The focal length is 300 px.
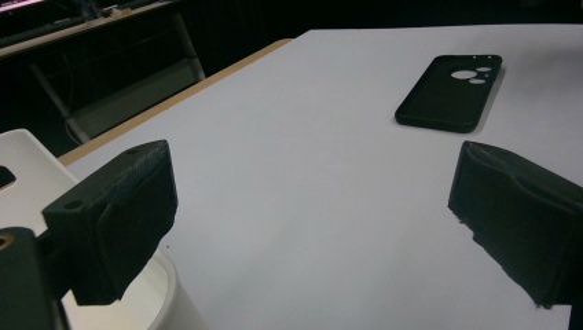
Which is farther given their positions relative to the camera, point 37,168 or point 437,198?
point 37,168

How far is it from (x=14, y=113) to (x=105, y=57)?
0.51 meters

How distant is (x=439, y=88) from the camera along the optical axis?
0.36 metres

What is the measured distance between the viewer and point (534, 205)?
64mm

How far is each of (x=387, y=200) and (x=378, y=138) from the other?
3.54 inches

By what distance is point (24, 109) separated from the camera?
133.6 centimetres

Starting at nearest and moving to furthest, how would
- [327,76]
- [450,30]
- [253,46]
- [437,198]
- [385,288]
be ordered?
[385,288]
[437,198]
[327,76]
[450,30]
[253,46]

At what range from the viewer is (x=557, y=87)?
1.046ft

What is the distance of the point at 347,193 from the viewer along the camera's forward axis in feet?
0.83

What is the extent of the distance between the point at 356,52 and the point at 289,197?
1.195 feet

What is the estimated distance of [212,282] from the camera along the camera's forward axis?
8.22 inches

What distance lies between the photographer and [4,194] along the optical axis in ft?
0.80

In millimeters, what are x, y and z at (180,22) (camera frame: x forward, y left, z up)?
(1659, 616, 797)

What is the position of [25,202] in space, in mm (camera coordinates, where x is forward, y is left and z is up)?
(248, 222, -31)

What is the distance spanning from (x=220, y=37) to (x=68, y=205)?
2585 millimetres

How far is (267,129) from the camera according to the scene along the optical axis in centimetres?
36.7
